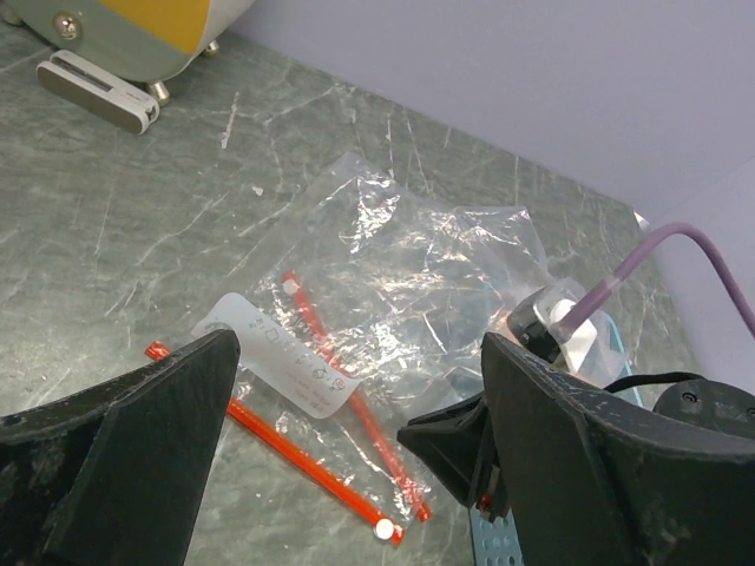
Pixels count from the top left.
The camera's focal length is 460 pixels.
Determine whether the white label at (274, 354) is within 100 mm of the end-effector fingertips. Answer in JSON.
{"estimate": false}
